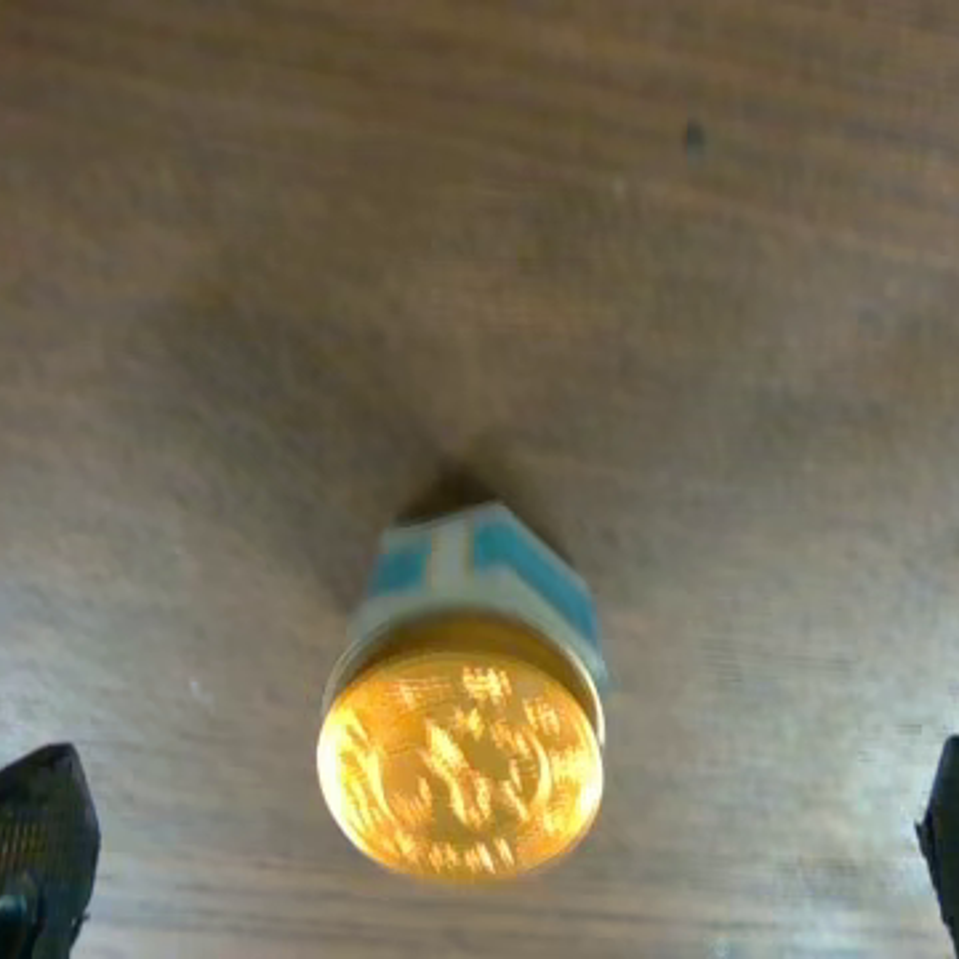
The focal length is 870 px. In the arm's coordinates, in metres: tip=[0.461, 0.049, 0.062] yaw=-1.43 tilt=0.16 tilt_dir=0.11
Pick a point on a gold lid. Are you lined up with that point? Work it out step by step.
Gold lid: pixel (459, 771)
Where the gripper would land: (513, 685)
Offset right in the image ≈ -0.007 m
Offset up in the image ≈ -0.012 m
Image right, in the arm's axes = (cos(yaw), sin(yaw)) = (cos(-1.43), sin(-1.43)) = (0.140, -0.990)
Image up, in the arm's axes = (-sin(yaw), cos(yaw)) = (0.990, 0.140)
Move = offset right × image right + offset up × image up = -0.007 × (0.140, -0.990) + (-0.012) × (0.990, 0.140) = (-0.013, 0.005) m
New position = tip + move = (0.461, 0.049) + (-0.013, 0.005) = (0.448, 0.054) m
Distance to move = √((-0.013)² + 0.005²) = 0.014 m
Lined up (within 0.02 m)? 0.014 < 0.02, so yes
